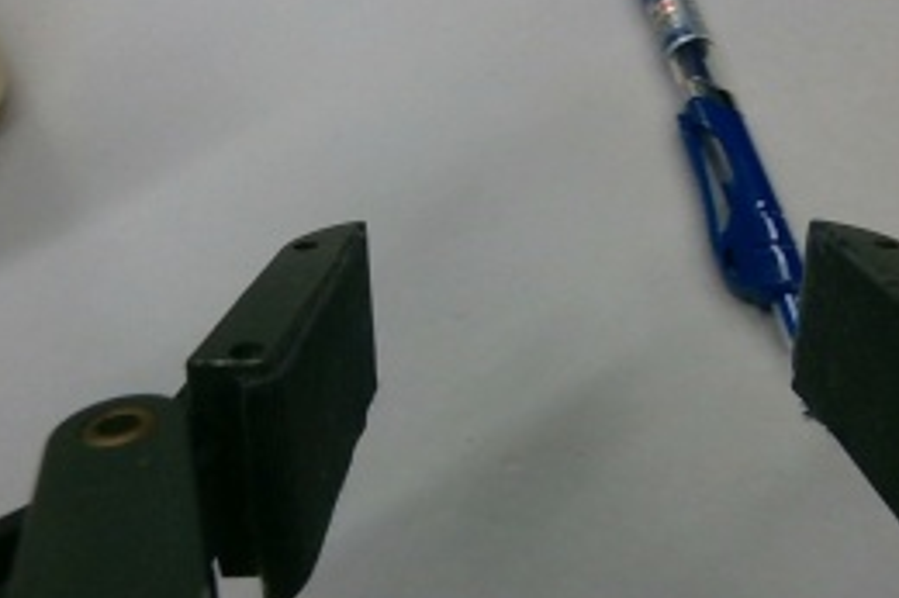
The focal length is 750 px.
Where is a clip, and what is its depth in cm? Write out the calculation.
Pixel: (710, 133)
Opposite edges: (709, 213), (770, 189)
Size in the image = √((770 − 709)² + (213 − 189)²) = 66 px
True size ≈ 1.4 cm
Depth = focal length × true size / size in the image = 750 × 1.4 / 66 = 15.9 cm
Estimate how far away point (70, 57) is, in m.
0.203
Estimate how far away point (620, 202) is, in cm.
16.9
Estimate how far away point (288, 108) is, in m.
0.189
